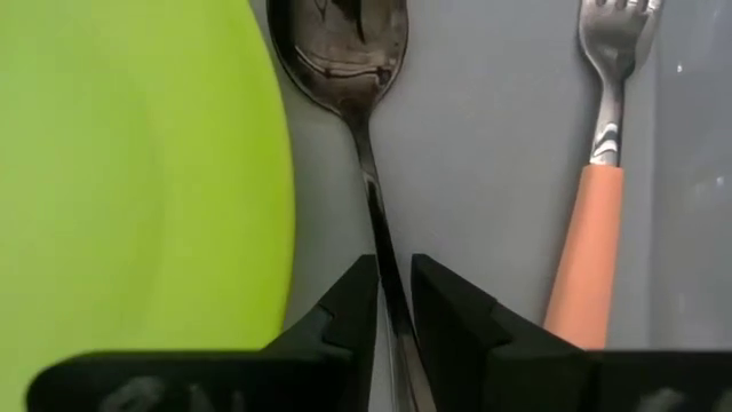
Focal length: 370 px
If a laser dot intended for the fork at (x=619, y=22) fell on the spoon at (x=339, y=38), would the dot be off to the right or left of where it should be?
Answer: Left
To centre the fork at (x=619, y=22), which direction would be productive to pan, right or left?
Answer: Right
